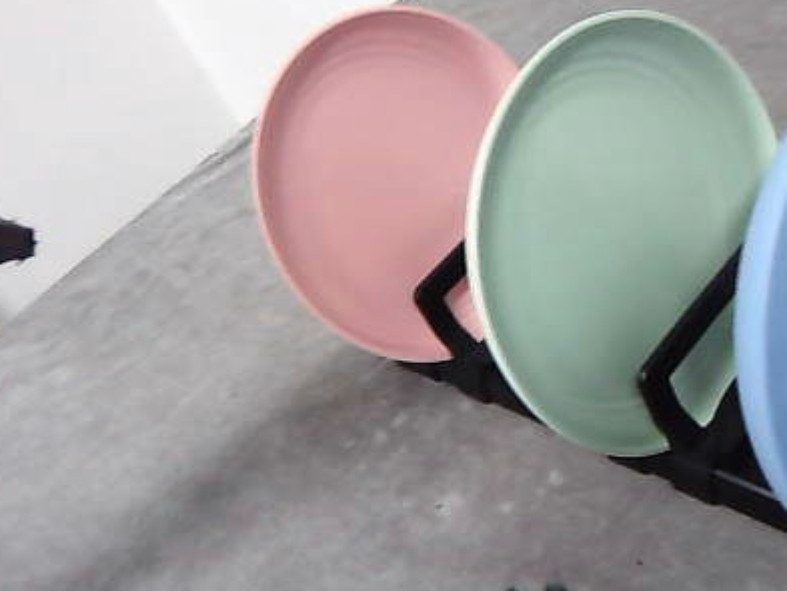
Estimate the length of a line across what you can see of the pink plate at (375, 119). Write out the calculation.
Real size ≈ 18.3 cm
Edges: (333, 327), (407, 9)
Apparent size = √((407 - 333)² + (327 - 9)²) = 326 px
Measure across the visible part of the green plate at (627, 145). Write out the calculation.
Real size ≈ 18.6 cm
Edges: (532, 412), (674, 18)
Apparent size = √((674 - 532)² + (412 - 18)²) = 419 px
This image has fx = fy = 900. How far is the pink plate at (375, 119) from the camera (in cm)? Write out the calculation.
Distance from the camera = focal length × real size / apparent size = 900 × 18.3 / 326 = 50.5 cm
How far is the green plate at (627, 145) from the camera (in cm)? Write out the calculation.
Distance from the camera = focal length × real size / apparent size = 900 × 18.6 / 419 = 40.0 cm
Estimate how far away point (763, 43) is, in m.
0.693
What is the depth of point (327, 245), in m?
0.515
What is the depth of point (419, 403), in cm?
56.1
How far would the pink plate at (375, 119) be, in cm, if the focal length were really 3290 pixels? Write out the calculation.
Distance from the camera = focal length × real size / apparent size = 3290 × 18.3 / 326 = 184.7 cm
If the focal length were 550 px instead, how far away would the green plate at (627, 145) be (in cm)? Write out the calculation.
Distance from the camera = focal length × real size / apparent size = 550 × 18.6 / 419 = 24.4 cm
